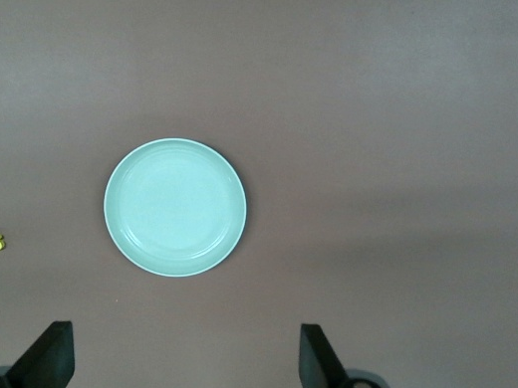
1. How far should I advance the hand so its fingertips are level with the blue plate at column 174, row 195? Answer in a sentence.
Along the tool axis, the blue plate at column 174, row 195 sits beyond the tool tip by 39.4 cm.
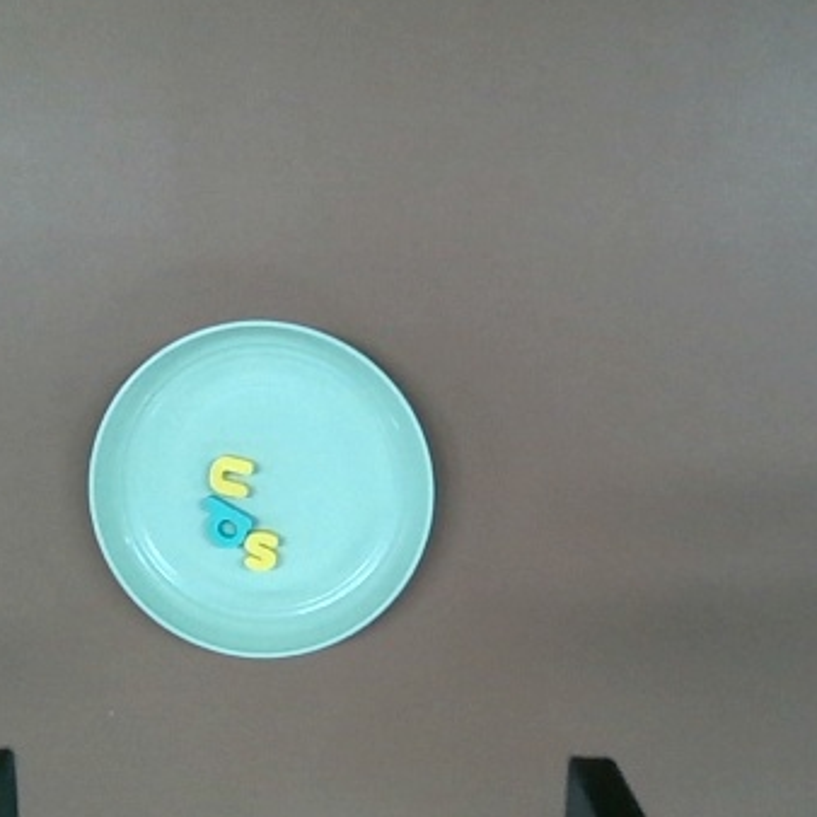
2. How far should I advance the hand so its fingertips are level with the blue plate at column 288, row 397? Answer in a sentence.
Along the tool axis, the blue plate at column 288, row 397 sits beyond the tool tip by 39.1 cm.
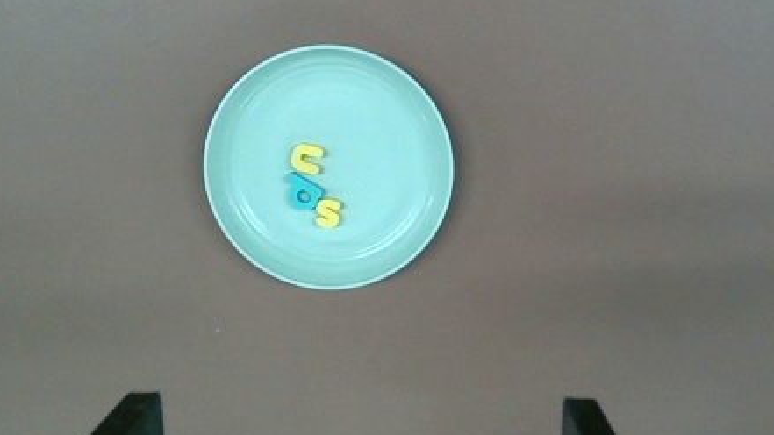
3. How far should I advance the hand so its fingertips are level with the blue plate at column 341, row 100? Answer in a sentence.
Along the tool axis, the blue plate at column 341, row 100 sits beyond the tool tip by 39.6 cm.
